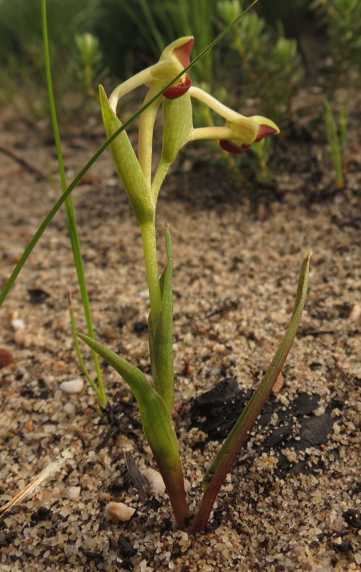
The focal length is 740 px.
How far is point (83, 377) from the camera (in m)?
0.204
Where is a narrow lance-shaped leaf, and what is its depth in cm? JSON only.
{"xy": [250, 409], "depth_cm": 14.8}
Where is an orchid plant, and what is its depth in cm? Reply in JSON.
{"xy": [163, 286], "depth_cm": 14.9}
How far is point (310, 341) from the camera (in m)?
0.201
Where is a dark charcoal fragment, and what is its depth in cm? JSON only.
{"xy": [219, 408], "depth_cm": 18.3}
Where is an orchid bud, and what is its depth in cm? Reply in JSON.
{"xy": [161, 73], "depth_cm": 14.1}
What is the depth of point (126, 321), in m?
0.228
